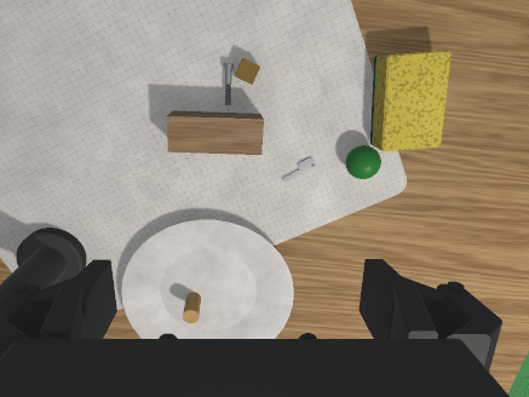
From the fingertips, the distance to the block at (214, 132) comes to 29.2 centimetres.
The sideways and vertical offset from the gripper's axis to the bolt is 1.1 centimetres left and 6.9 centimetres up.
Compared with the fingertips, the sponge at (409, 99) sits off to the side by 19.8 centimetres right.
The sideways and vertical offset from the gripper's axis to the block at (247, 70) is 1.2 centimetres right and 8.1 centimetres up.
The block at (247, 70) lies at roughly 41.3 centimetres from the camera.
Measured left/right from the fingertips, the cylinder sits 6.3 centimetres left.
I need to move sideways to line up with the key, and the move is 8.8 centimetres right.
